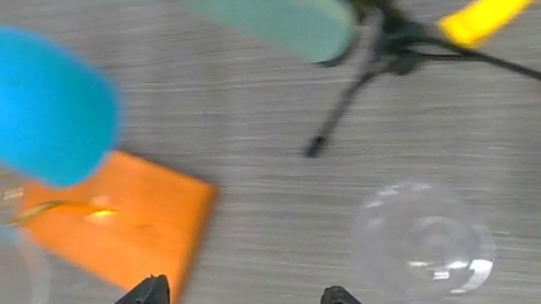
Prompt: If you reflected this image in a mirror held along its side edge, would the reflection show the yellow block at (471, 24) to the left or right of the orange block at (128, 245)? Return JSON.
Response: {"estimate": "left"}

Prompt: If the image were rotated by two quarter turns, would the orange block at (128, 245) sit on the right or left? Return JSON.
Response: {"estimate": "right"}

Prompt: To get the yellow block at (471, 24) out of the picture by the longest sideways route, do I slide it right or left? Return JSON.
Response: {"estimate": "left"}

